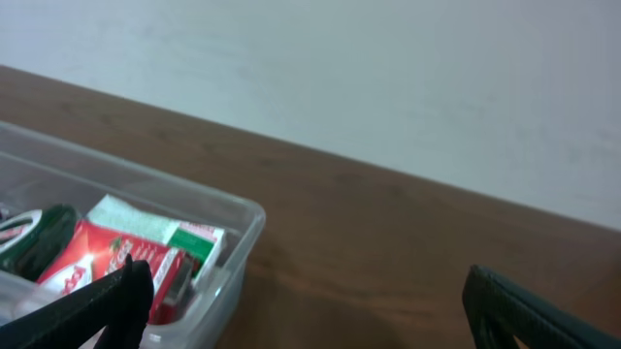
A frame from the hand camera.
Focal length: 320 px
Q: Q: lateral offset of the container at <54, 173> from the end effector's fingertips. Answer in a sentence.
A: Measured left/right from the fingertips, the container at <54, 173> sits 24.0 cm left.
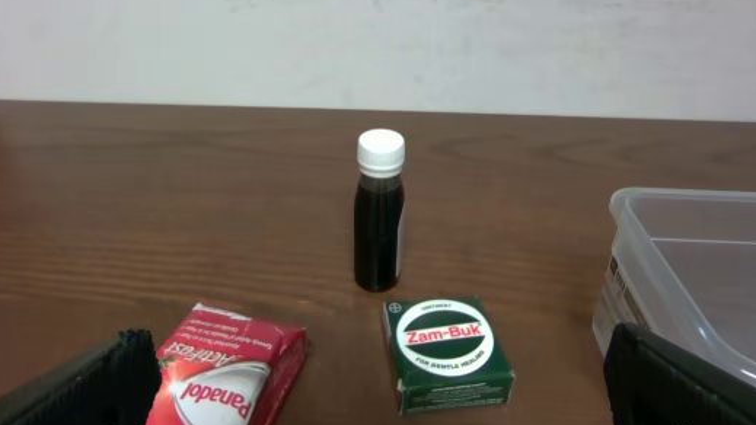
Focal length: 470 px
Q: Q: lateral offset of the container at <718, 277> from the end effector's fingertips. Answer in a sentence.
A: Measured left/right from the fingertips, the container at <718, 277> sits 22.3 cm right.
